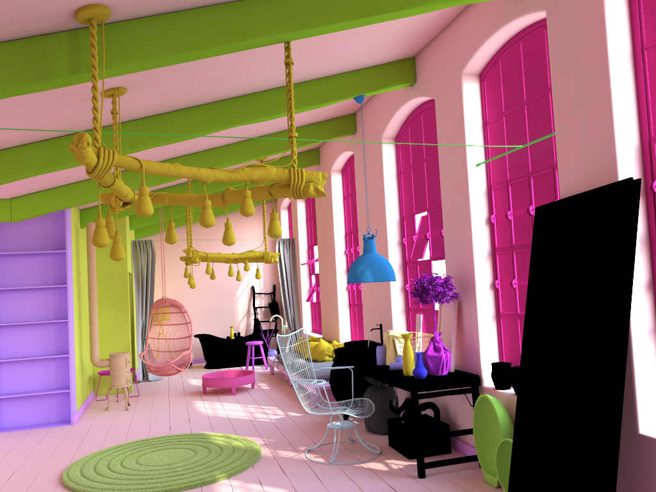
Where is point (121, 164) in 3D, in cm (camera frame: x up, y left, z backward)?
(50, 116, -320)

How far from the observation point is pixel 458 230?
5.43 m

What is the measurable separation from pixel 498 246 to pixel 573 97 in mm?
1640

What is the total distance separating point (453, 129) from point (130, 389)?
7324 mm

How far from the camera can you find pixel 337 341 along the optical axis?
9.46m

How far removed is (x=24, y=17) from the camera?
3.07m

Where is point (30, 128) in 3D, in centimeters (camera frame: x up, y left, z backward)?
(104, 248, -474)

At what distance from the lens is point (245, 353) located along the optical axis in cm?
1241

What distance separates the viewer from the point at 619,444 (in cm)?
305

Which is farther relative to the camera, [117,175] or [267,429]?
[267,429]

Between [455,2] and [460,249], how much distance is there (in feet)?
7.28

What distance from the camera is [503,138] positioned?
5.04m

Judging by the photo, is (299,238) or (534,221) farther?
(299,238)

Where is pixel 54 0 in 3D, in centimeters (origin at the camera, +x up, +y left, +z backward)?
(133, 144, -299)

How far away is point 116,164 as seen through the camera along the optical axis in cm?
319

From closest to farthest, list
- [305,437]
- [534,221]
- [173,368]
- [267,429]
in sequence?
1. [534,221]
2. [305,437]
3. [267,429]
4. [173,368]

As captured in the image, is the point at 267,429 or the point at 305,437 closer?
the point at 305,437

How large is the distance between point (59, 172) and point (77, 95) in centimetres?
233

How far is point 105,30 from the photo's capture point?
340 centimetres

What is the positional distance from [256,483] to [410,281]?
3.15 metres

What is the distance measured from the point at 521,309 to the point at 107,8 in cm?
383

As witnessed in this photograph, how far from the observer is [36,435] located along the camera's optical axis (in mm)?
7110

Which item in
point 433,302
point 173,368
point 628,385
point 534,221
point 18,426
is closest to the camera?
point 628,385
